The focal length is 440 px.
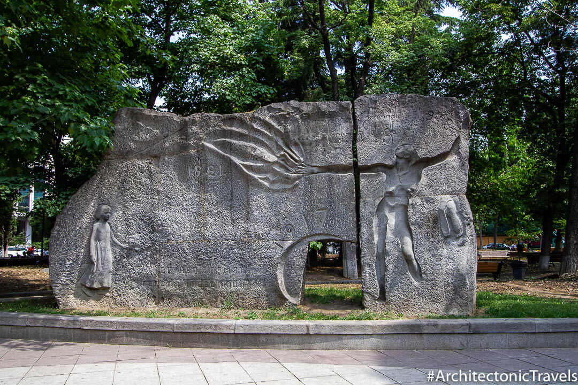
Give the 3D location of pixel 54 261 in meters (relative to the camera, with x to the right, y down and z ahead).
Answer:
(-4.10, 1.20, 7.78)

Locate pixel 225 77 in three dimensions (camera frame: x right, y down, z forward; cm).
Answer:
(-214, -385, 1484)

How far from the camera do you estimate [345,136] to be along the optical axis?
7.56 m

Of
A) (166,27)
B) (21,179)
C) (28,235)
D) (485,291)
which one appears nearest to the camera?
(485,291)

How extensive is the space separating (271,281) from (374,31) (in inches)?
477

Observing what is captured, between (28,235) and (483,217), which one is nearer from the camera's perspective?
(483,217)

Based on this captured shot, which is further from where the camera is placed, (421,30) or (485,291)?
(421,30)

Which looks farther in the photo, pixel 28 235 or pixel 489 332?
pixel 28 235

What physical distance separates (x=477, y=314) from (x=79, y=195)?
7.08 meters

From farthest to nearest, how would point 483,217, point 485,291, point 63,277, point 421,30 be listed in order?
point 483,217 → point 421,30 → point 485,291 → point 63,277

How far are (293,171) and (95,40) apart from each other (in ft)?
15.6

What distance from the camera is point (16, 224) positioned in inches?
1160

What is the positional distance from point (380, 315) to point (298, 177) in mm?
2611

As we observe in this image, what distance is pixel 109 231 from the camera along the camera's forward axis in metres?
7.83

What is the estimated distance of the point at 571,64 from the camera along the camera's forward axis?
15648mm

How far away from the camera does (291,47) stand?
20.9m

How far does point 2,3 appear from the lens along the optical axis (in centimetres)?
716

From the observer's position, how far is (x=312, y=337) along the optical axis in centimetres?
632

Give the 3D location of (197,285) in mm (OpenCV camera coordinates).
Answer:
(-1579, 1607, 7645)

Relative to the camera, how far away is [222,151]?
7.92m

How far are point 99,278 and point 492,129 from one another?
15.3 metres

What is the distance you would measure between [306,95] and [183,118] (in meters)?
11.9

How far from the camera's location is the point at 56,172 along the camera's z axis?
1382 cm
